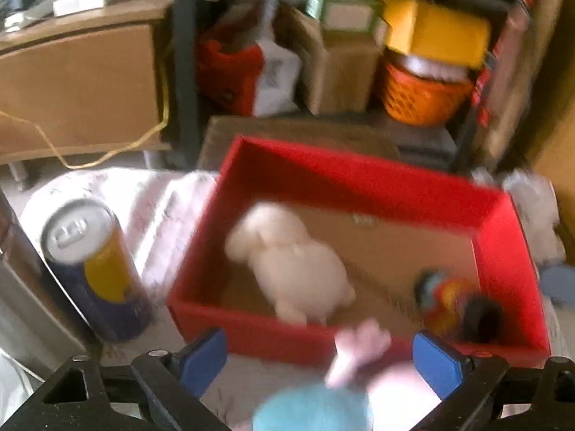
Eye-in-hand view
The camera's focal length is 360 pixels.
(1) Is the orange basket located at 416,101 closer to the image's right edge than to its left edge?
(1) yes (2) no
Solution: 1
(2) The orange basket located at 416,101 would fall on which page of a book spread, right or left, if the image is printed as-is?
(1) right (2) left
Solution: 1
